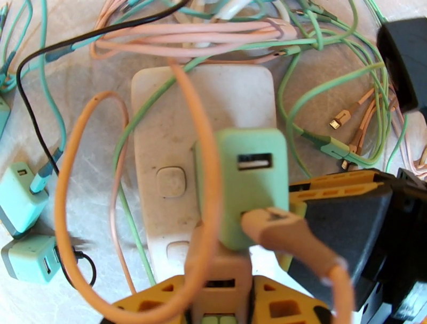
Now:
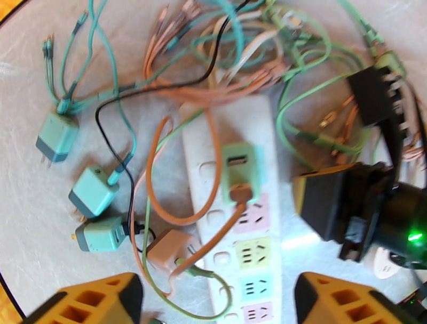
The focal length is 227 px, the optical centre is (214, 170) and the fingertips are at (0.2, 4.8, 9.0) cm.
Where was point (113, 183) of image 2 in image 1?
[38, 189]
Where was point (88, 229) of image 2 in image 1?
[13, 253]
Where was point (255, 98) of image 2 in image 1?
[254, 69]
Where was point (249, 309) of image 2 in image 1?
out of view
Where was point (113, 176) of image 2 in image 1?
[37, 180]
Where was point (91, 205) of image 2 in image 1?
[13, 218]
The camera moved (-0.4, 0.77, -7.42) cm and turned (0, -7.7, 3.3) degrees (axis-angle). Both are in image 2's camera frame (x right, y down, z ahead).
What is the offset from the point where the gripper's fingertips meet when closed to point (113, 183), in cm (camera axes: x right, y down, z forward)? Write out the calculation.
Match in image 1: (38, 189)
Lens distortion: too large to triangulate
Depth ≈ 20.7 cm
Right of the camera ≈ -10.1 cm
Down from the camera ≈ 1.2 cm
From the fingertips = (right, down, depth) - fingertips = (-10.1, 1.2, 20.7) - (0.2, 4.8, 9.0) = (-10.3, -3.6, 11.7) cm
Between the fingers? no
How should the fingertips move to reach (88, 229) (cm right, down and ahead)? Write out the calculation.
Match in image 1: (13, 253)
Lens distortion: too large to triangulate
Depth ≈ 18.8 cm
Right of the camera ≈ -12.4 cm
Down from the camera ≈ 5.8 cm
From the fingertips = (right, down, depth) - fingertips = (-12.4, 5.8, 18.8) - (0.2, 4.8, 9.0) = (-12.6, 1.0, 9.8) cm
Between the fingers? no
